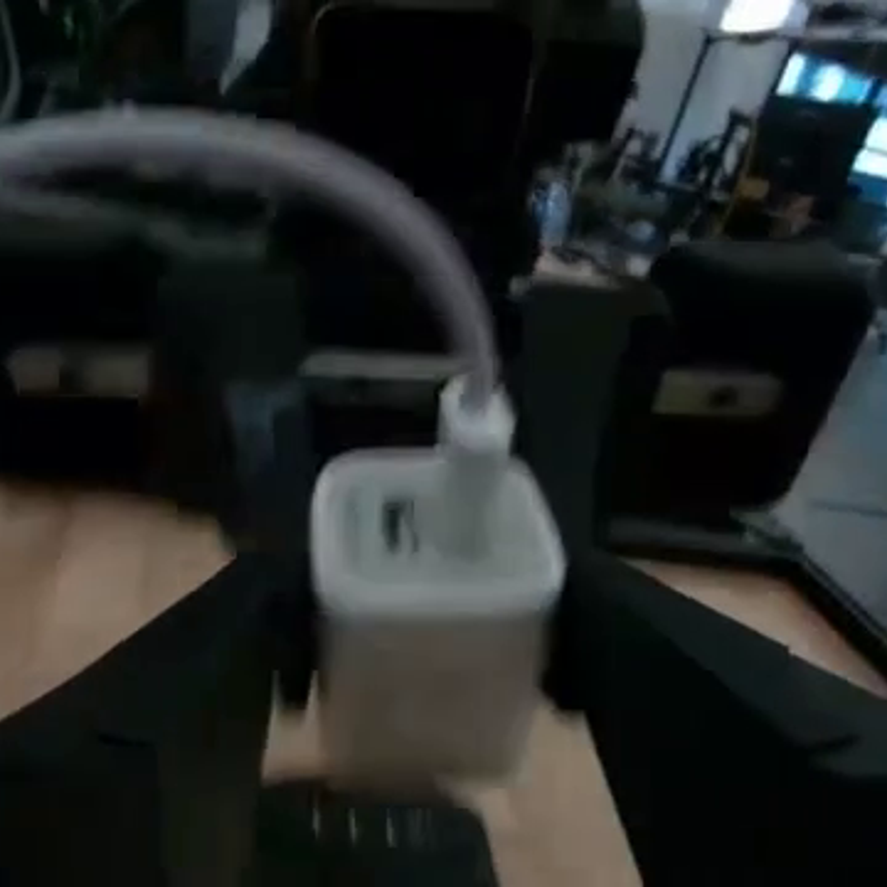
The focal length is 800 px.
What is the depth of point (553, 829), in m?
0.346
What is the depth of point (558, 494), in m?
0.129
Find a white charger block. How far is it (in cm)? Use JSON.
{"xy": [437, 612], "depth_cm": 9.6}
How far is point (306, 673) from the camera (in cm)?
10.4
